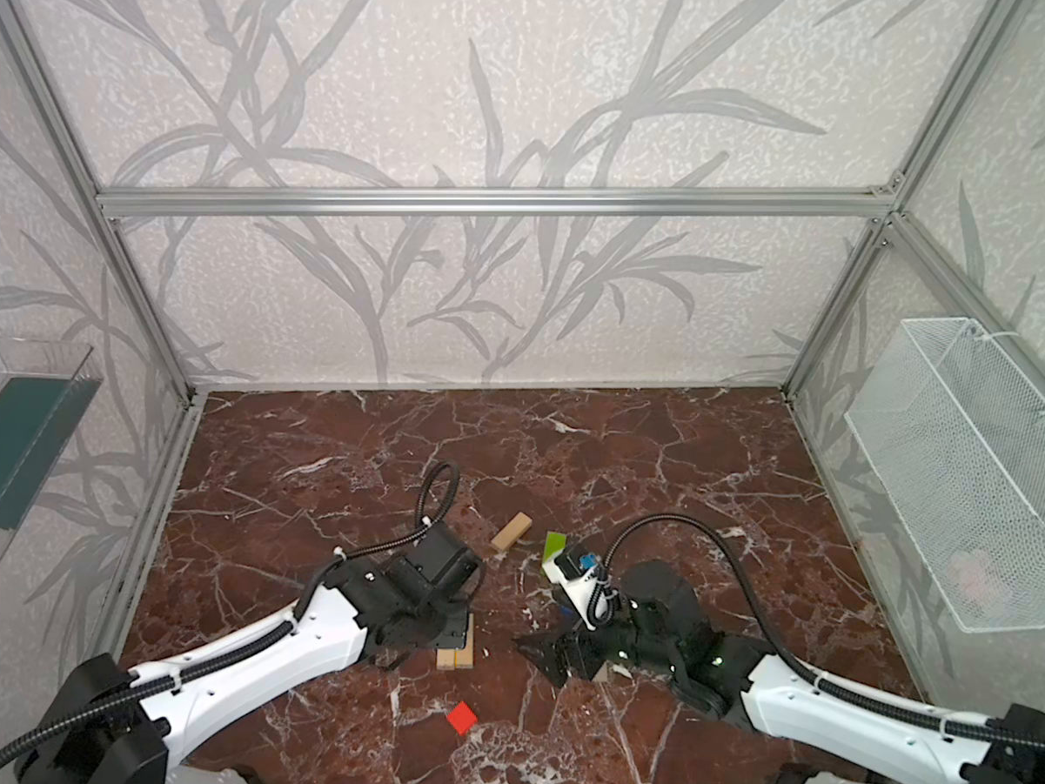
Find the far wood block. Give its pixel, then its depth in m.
(513, 527), 1.028 m
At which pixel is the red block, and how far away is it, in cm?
(462, 717), 84.7 cm
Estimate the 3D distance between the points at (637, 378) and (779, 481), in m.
0.328
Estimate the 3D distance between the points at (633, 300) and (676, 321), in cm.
10.4
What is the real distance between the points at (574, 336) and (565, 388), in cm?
10.4
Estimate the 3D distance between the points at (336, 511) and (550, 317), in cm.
51.5
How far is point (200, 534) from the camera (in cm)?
103.6
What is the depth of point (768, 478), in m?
1.111
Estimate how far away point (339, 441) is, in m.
1.157
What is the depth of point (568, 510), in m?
1.069
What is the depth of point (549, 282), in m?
1.114
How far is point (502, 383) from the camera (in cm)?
127.7
